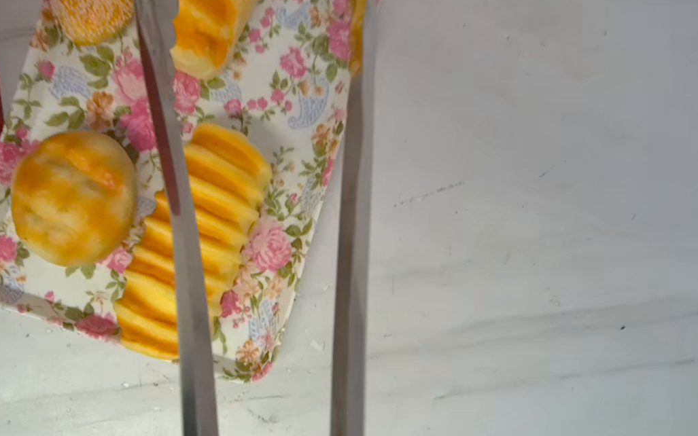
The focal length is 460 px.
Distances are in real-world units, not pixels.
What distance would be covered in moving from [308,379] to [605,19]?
333mm

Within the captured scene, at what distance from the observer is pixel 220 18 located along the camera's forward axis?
0.925ft

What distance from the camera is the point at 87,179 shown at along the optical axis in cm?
25.4

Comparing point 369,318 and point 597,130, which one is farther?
point 597,130

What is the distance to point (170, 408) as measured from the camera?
29.4cm

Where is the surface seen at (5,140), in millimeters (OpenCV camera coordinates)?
(-227, -48, 272)

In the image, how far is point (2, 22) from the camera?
0.291 m

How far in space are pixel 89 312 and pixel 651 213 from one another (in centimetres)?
41.5

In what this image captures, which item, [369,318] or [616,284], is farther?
[616,284]

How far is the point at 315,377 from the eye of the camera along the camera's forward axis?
12.57 inches

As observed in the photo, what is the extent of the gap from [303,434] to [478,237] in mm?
183

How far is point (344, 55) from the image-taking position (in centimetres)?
34.1

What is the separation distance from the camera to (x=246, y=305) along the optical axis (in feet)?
1.018

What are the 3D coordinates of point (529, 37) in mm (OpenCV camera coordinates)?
(127, -122, 376)

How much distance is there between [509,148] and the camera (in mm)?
366

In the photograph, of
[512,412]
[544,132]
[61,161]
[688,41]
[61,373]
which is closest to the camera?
[61,161]

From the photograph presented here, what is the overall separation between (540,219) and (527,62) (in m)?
0.108

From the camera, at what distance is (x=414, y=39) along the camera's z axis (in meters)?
0.357

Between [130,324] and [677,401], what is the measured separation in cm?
39.8

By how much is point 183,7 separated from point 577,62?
0.287 metres

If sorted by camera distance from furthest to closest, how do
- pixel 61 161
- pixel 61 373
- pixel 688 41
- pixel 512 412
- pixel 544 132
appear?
pixel 688 41 → pixel 544 132 → pixel 512 412 → pixel 61 373 → pixel 61 161

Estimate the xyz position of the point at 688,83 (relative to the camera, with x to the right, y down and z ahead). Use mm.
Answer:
(248, -91, 401)
